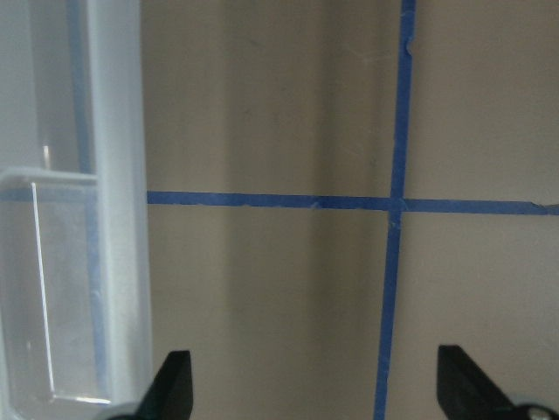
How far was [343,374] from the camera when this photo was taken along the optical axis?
1.119 ft

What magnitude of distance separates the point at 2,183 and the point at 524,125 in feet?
1.309

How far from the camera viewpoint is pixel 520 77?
291 millimetres

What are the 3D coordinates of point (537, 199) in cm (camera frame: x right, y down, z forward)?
(19.4, -0.8, 30.7)

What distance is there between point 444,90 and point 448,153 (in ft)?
0.150

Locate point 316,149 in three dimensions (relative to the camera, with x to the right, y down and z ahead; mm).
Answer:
(26, -46, 305)

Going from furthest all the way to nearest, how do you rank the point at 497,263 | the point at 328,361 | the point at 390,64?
the point at 328,361 → the point at 497,263 → the point at 390,64

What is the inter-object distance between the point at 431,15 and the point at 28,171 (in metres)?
0.321

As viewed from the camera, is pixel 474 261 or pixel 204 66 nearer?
pixel 204 66

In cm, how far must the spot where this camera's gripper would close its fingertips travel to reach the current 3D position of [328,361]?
19.4

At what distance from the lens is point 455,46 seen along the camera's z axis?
0.944 ft

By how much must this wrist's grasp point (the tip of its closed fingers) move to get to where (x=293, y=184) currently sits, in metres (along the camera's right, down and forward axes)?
(-0.003, -0.077, 0.150)

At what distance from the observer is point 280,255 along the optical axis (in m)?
0.322

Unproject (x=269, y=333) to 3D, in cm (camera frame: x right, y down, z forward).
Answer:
(-1.0, 10.2, 33.6)

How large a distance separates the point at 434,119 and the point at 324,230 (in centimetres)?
11.6

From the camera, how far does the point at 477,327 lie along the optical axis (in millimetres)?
329

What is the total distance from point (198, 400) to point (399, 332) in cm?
18.0

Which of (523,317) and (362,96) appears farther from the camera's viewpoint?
(523,317)

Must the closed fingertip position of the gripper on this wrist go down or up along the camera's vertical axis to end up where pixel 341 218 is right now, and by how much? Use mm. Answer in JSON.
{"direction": "up", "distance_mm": 51}

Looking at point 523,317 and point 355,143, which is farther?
point 523,317

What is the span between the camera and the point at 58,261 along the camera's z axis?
12.90 inches

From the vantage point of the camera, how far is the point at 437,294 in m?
0.325

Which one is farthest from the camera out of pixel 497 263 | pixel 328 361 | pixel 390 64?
pixel 328 361

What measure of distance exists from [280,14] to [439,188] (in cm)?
17.3

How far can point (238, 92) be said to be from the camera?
0.298 m

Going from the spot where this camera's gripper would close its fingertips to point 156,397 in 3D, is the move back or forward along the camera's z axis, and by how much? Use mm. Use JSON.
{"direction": "back", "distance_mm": 47}

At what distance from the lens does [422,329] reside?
33.1 centimetres
